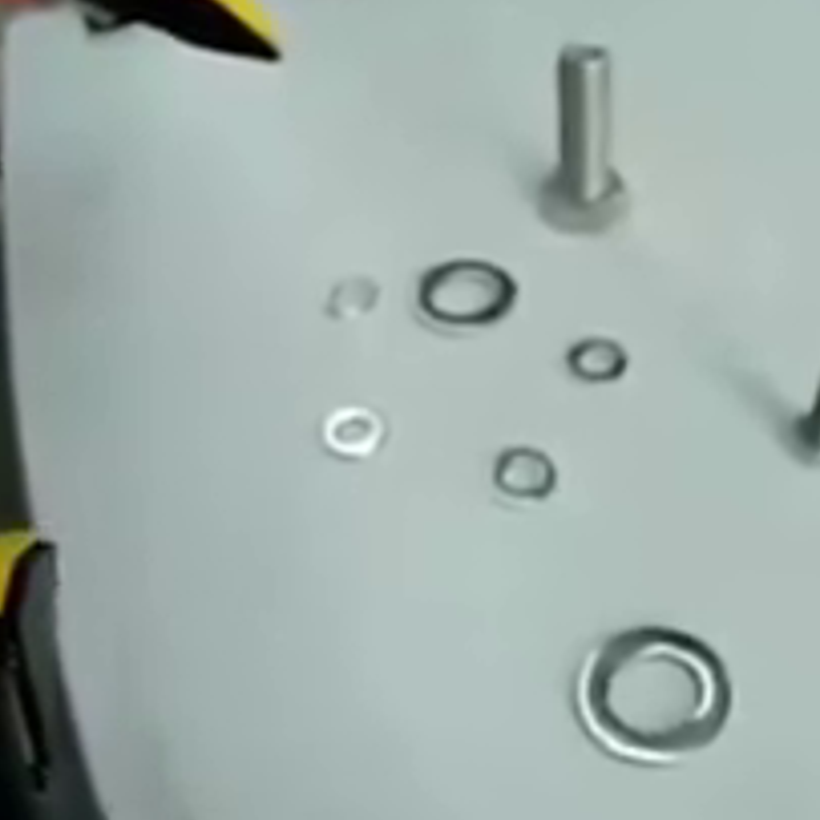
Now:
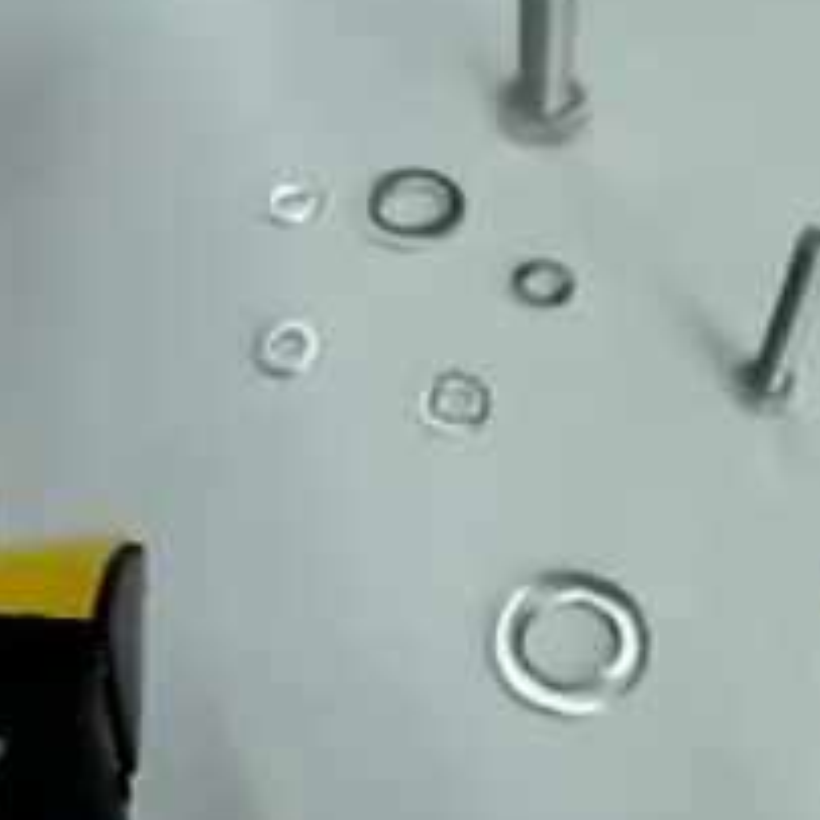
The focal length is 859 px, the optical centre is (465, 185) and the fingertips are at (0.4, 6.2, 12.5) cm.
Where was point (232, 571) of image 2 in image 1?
[315, 644]
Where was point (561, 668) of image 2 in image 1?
[646, 720]
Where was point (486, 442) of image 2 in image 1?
[554, 511]
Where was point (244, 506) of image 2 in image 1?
[319, 584]
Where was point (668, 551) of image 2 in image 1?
[742, 599]
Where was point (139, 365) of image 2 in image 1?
[204, 454]
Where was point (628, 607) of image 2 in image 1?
[707, 658]
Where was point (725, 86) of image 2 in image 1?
[757, 163]
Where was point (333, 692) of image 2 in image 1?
[421, 757]
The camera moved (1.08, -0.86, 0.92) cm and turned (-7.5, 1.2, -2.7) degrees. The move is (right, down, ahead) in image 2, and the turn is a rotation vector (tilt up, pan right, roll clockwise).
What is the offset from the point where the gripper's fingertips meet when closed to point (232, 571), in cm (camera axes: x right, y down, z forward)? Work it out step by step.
Match in image 1: (315, 644)
Lens distortion: too large to triangulate
Estimated depth: about 19.2 cm
Right of the camera: about -5.8 cm
Down from the camera: about 9.6 cm
From the fingertips = (right, down, depth) - fingertips = (-5.8, 9.6, 19.2) - (0.4, 6.2, 12.5) = (-6.2, 3.4, 6.7) cm
Between the fingers? no
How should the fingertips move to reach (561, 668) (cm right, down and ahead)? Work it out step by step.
Match in image 1: (646, 720)
Lens distortion: too large to triangulate
Estimated depth: about 17.2 cm
Right of the camera: about 2.2 cm
Down from the camera: about 11.0 cm
From the fingertips = (right, down, depth) - fingertips = (2.2, 11.0, 17.2) - (0.4, 6.2, 12.5) = (1.8, 4.8, 4.7) cm
Between the fingers? no
